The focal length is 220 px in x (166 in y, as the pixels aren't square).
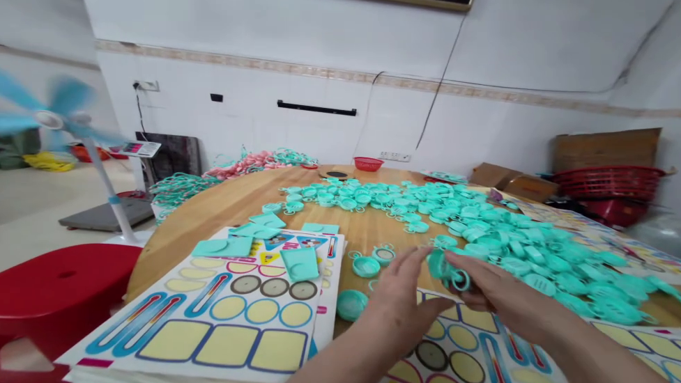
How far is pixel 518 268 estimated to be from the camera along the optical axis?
41.2cm

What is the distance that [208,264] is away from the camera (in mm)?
332

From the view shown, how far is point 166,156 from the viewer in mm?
1678

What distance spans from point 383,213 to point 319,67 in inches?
54.76

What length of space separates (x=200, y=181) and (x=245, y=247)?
1167 millimetres

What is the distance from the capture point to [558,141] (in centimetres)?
158.6

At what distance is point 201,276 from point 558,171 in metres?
2.435

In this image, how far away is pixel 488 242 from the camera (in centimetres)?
49.3

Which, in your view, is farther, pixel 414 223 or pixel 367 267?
pixel 414 223

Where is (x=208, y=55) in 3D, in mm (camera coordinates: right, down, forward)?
(-811, -1112, 1347)

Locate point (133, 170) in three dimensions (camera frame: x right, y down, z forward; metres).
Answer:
(-1.755, -0.236, 1.896)

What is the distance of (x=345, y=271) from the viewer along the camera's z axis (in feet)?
1.276

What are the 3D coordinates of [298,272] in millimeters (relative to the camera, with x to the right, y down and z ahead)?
(-60, 158, 325)

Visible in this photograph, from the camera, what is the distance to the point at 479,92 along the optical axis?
1.427m

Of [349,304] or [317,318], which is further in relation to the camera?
[349,304]

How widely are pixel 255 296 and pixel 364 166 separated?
3.134ft

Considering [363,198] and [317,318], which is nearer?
[317,318]

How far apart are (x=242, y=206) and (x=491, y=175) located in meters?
1.654

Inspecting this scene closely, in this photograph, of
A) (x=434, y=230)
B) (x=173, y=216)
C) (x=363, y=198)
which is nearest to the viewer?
(x=173, y=216)

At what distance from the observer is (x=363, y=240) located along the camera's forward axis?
1.582ft

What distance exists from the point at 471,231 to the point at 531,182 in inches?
48.25

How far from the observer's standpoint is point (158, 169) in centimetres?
170.7

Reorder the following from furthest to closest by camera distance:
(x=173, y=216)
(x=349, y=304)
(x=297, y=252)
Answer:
(x=173, y=216)
(x=297, y=252)
(x=349, y=304)
